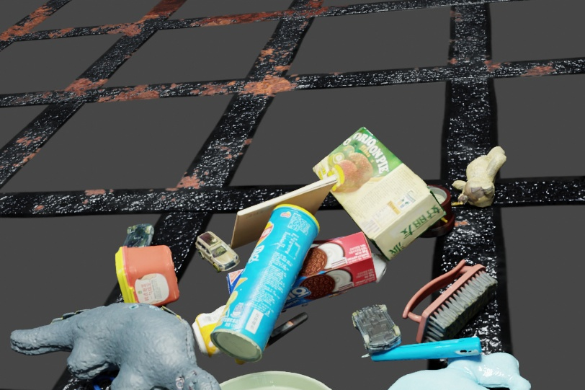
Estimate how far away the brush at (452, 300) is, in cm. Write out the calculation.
Edges: (416, 341), (492, 276)
Real size across the line of sight ≈ 13.4 cm
Size in pixels = √((492 - 416)² + (341 - 276)²) = 100 px
Focal length ≈ 660 px
Depth = focal length · real size / size in pixels = 660 · 13.4 / 100 = 88.4 cm
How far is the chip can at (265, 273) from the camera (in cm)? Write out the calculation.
Edges: (301, 207), (230, 356)
Real size across the line of sight ≈ 21.7 cm
Size in pixels = √((301 - 230)² + (356 - 207)²) = 165 px
Depth = focal length · real size / size in pixels = 660 · 21.7 / 165 = 86.8 cm
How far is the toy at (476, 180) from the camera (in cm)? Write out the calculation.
Edges: (498, 145), (478, 207)
Real size across the line of sight ≈ 10.9 cm
Size in pixels = √((498 - 478)² + (207 - 145)²) = 65 px
Depth = focal length · real size / size in pixels = 660 · 10.9 / 65 = 110.7 cm
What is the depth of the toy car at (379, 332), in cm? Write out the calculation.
Edges: (366, 306), (388, 350)
Real size across the line of sight ≈ 6.5 cm
Size in pixels = √((388 - 366)² + (350 - 306)²) = 49 px
Depth = focal length · real size / size in pixels = 660 · 6.5 / 49 = 87.6 cm
